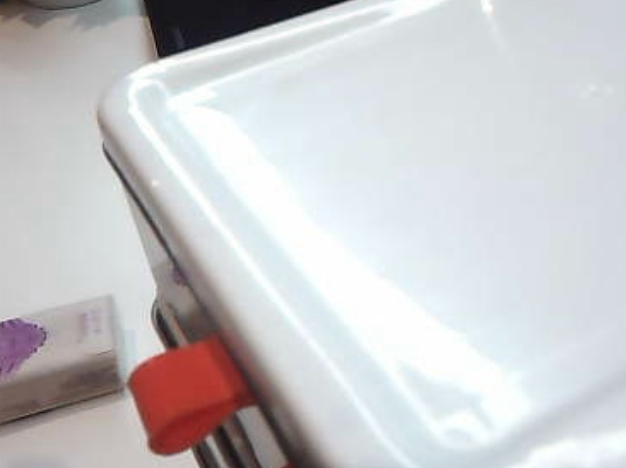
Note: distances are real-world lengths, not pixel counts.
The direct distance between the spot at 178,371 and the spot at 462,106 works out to 7 cm.
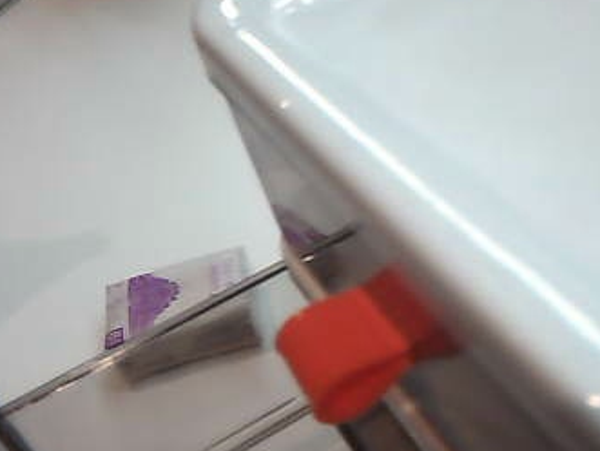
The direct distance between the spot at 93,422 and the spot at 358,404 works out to 34 cm.
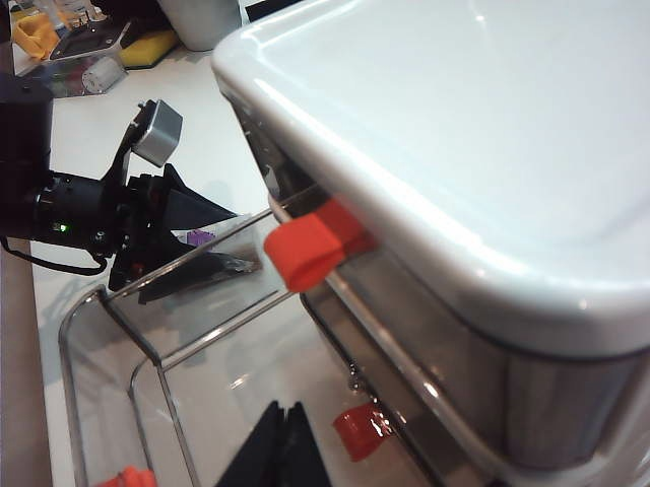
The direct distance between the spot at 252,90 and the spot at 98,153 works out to 64 cm.
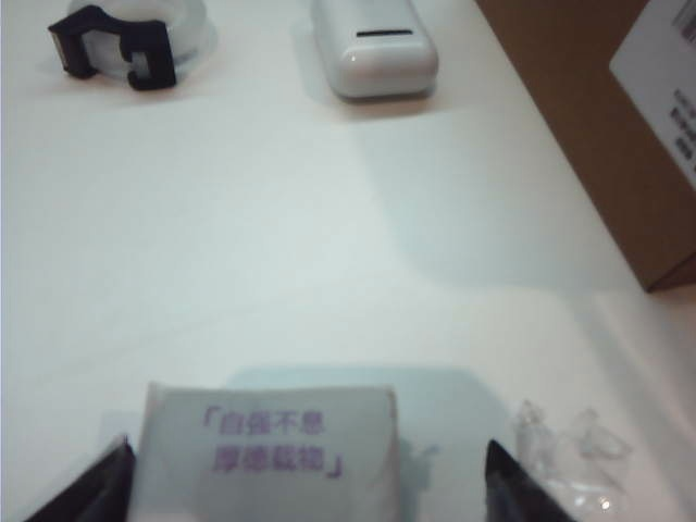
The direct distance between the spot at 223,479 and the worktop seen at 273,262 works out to 8 cm.
